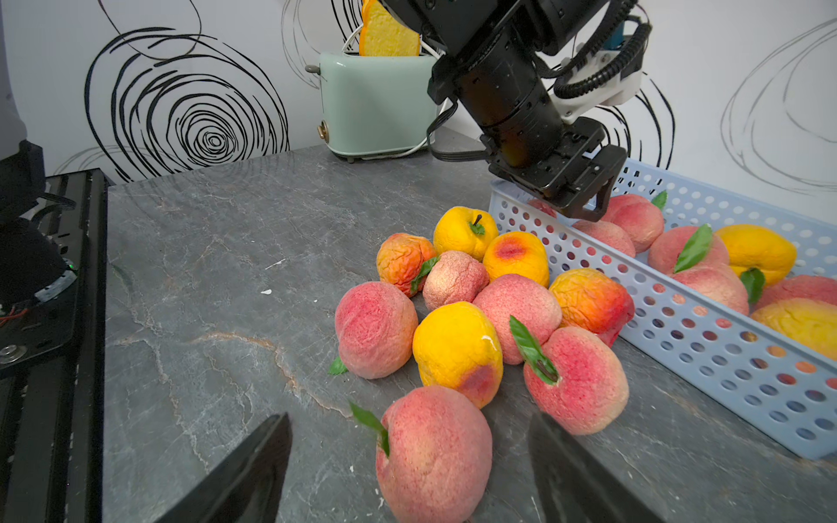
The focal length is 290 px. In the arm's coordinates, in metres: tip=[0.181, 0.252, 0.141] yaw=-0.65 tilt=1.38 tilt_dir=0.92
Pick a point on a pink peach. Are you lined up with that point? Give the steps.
Pink peach: pixel (435, 452)
Going straight down, the gripper lands at: (407, 513)
Error right in the image ≈ 0.014 m
Error up in the image ≈ 0.021 m
Image right, in the arm's axes = (cos(yaw), sin(yaw)) = (cos(-0.65), sin(-0.65)) = (0.796, -0.605)
Image up, in the arm's axes = (-sin(yaw), cos(yaw)) = (0.605, 0.796)
Move = error right * image right + error up * image up = 0.014 * (0.796, -0.605) + 0.021 * (0.605, 0.796) = (0.024, 0.008) m
Target = tip + move = (0.181, 0.252) + (0.024, 0.008) = (0.205, 0.260) m
Length of the move = sqrt(0.024^2 + 0.008^2) = 0.025 m
Lined up (within 0.02 m)? 0.025 >= 0.02, so no
